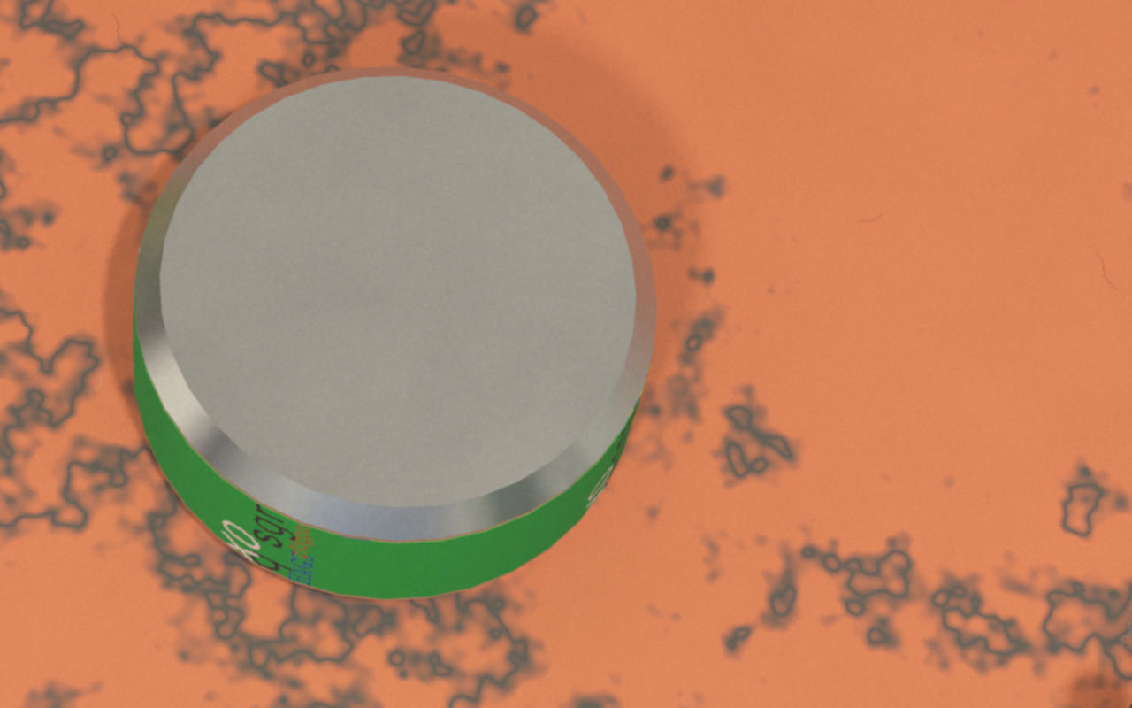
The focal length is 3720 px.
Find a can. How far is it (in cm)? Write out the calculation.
Position in the image: (391, 332)
Edges: (314, 588), (460, 76)
Size in pixels = √((460 - 314)² + (588 - 76)²) = 532 px
True size ≈ 8.8 cm
Depth = focal length · true size / size in pixels = 3720 · 8.8 / 532 = 61.5 cm
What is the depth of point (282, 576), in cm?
61.0
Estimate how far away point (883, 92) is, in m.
0.665
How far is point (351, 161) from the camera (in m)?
0.608
